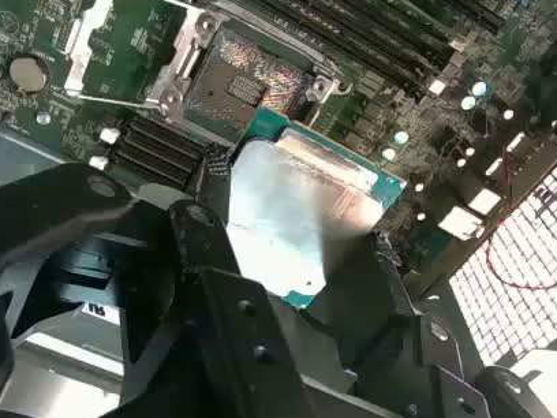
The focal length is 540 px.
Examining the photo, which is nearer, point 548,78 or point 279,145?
point 279,145

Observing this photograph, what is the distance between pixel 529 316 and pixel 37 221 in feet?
0.834

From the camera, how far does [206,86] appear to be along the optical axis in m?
0.311

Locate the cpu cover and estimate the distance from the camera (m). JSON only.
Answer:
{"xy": [127, 45], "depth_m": 0.302}

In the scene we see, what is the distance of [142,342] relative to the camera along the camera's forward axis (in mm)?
102

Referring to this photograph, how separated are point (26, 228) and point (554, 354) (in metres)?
0.231

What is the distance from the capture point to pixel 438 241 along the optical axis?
0.361 meters

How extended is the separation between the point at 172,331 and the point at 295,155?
6.9 cm

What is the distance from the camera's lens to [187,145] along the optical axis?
33.2cm

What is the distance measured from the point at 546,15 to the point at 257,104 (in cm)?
16.1

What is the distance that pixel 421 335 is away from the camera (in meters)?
0.112

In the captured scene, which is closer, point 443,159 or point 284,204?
point 284,204

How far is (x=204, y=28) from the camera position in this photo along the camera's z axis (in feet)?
0.949

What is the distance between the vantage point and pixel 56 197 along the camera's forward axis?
0.092 metres

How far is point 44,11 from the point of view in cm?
29.2

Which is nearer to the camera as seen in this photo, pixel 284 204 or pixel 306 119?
pixel 284 204

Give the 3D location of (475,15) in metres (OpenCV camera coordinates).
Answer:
(0.102, -0.100, 0.292)

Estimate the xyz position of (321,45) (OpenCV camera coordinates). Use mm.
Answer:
(23, -88, 303)
